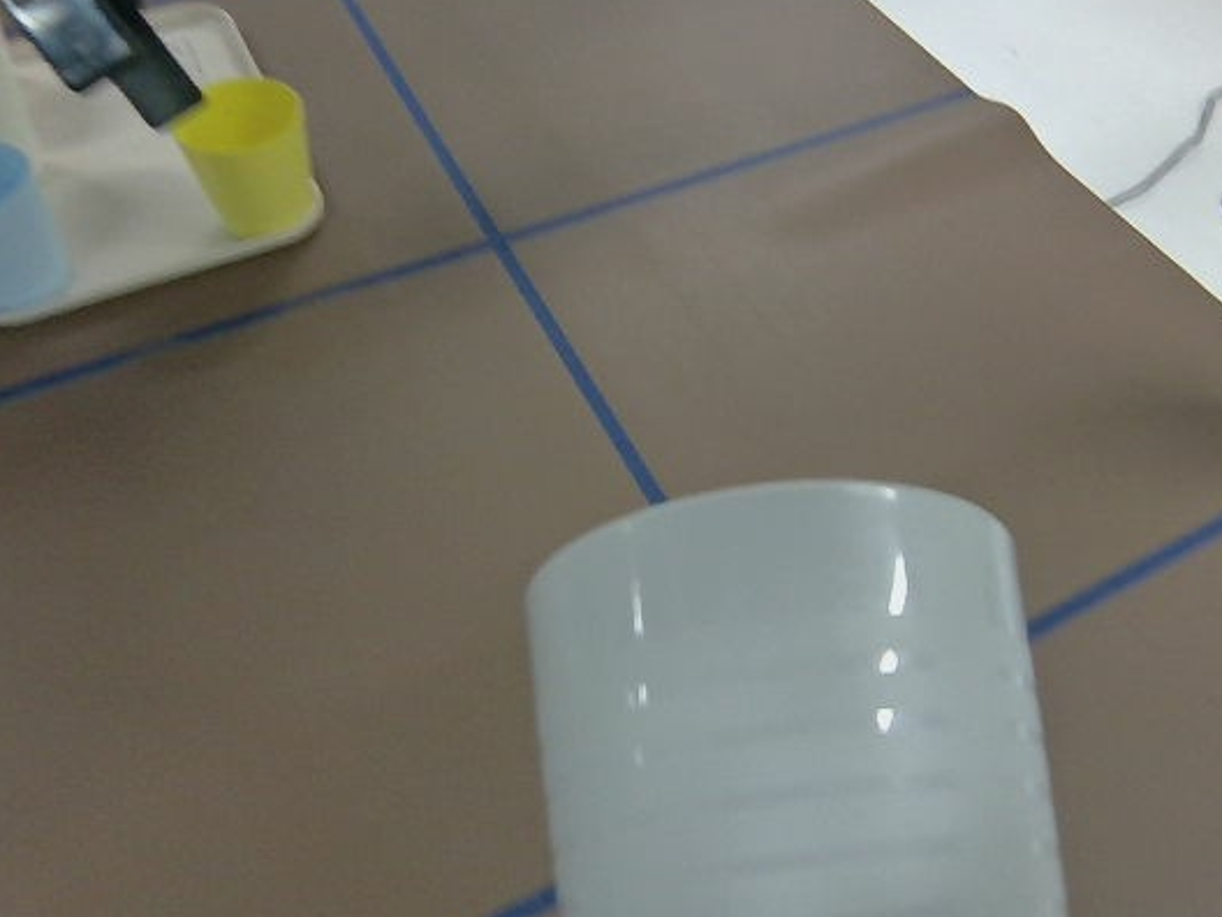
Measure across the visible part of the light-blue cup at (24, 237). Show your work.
True size ≈ 9.1 cm
Endpoints: (24, 156), (24, 306)
Size in pixels = 306 − 156 = 150 px
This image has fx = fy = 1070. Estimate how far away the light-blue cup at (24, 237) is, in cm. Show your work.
Distance = focal length × true size / size in pixels = 1070 × 9.1 / 150 = 64.9 cm
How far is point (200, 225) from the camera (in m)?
0.668
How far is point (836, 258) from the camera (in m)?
0.687
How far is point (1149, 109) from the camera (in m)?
0.972
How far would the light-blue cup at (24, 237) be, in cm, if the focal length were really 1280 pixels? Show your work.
Distance = focal length × true size / size in pixels = 1280 × 9.1 / 150 = 77.7 cm
